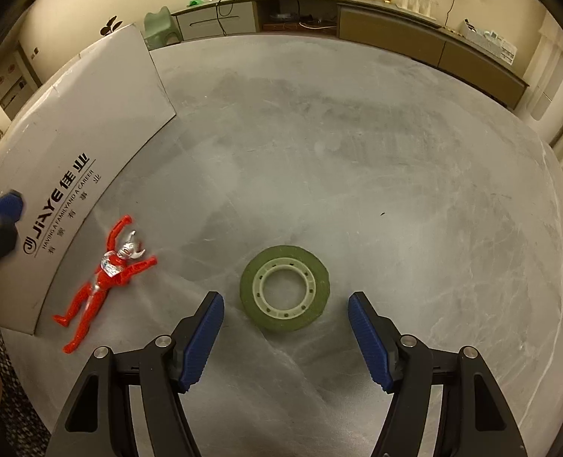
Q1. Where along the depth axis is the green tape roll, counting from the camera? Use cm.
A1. 12.6

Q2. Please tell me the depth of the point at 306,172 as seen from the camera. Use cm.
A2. 15.9

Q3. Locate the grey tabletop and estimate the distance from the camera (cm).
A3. 360,150, 16.6cm

